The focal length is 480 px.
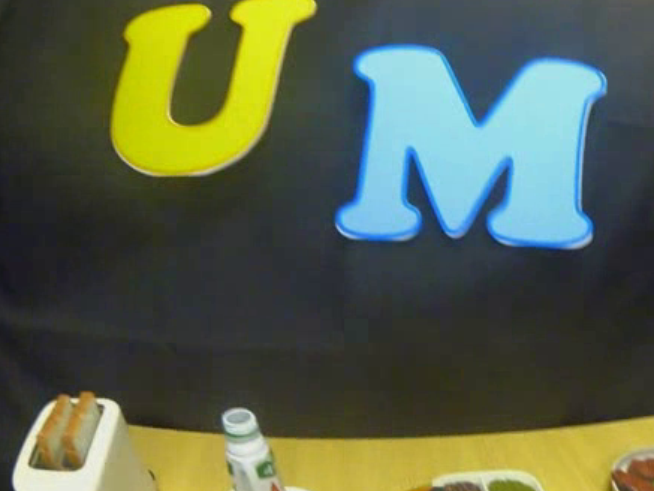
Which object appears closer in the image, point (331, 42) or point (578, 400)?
point (331, 42)

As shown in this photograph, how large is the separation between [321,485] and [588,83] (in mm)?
725

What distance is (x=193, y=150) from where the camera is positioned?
611mm

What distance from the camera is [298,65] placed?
1.918ft

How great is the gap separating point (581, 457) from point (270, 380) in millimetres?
500

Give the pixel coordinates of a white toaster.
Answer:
(89, 488)

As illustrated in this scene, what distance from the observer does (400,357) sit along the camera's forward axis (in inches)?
26.13

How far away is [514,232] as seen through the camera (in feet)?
1.994

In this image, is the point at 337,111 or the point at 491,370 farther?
the point at 491,370

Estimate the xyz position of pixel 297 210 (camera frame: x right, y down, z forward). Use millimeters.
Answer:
(-41, -50, 623)

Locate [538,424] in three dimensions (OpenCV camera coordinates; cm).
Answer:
(32.5, 34.0, 68.4)

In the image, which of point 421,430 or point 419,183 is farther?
point 421,430

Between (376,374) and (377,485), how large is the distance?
0.593 ft

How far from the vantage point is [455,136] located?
0.587 m

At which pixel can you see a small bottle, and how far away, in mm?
(256, 475), 457 mm

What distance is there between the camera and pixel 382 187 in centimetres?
60.8

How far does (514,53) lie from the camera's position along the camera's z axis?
0.558 metres

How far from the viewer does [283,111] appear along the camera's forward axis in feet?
1.962

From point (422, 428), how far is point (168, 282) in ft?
1.491
